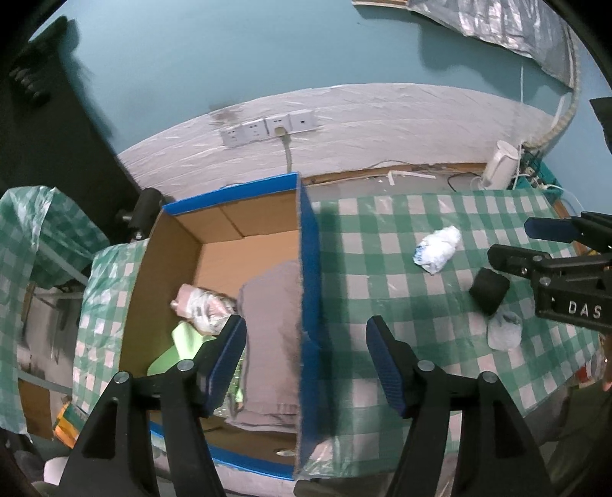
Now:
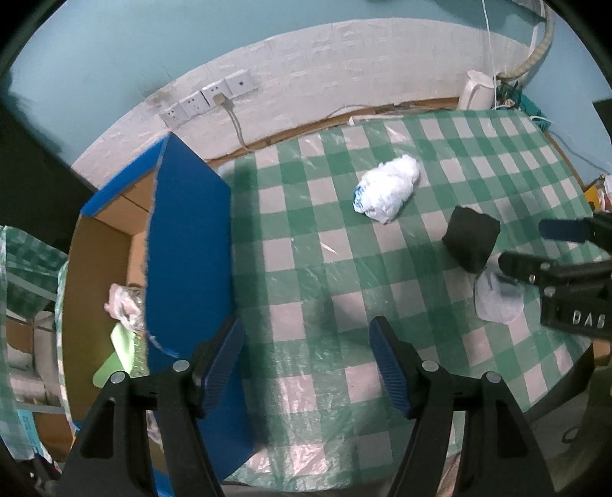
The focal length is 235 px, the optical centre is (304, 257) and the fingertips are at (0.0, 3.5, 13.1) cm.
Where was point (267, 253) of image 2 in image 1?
[349, 284]
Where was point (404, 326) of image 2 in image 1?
[440, 348]
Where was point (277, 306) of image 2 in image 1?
[354, 325]
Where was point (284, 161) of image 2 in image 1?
[361, 213]
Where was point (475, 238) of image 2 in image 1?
[491, 290]
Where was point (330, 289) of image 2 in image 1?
[393, 317]
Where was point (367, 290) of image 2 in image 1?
[417, 320]
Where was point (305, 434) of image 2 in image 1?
[366, 425]
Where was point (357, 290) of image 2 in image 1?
[410, 319]
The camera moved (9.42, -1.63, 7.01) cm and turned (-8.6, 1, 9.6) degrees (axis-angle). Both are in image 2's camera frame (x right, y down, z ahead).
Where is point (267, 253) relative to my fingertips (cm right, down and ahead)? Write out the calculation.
Same point in image 1: (349, 284)
Lens distortion: small
Without the rotation = (349, 284) rotated by (8.6, -1, -9.6) degrees = (346, 241)
Parallax in x = 346 − 267 = 79 px
Pixels from centre = 346 − 304 = 42 px
Depth = (focal length × move right − pixels from centre × move ahead) ÷ parallax = (235 × 9.42 − 42 × 7.01) ÷ 79 = (2213.7 − 294.42) ÷ 79 = 1919.28 ÷ 79 = 24.3 cm
Right of the camera = (x − centre x) × depth ÷ focal length = (267 − 304) × 24.3 ÷ 235 = -3.8 cm
Down from the camera = (y − centre y) × depth ÷ focal length = (253 − 257) × 24.3 ÷ 235 = -0.4 cm
Offset = (right, down, depth) − fingertips = (-3.8, -0.4, 24.3) − (0.0, 3.5, 13.1) = (-3.8, -3.9, 11.2) cm
Between the fingers? no
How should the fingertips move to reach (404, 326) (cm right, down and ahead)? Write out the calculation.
Same point in image 1: (440, 348)
Lens distortion: too large to triangulate
Depth by eye ≈ 20.1 cm
Right of the camera ≈ 9.4 cm
Down from the camera ≈ 6.5 cm
Offset = (right, down, depth) − fingertips = (9.4, 6.5, 20.1) − (0.0, 3.5, 13.1) = (9.4, 3.0, 7.0) cm
Between the fingers? no
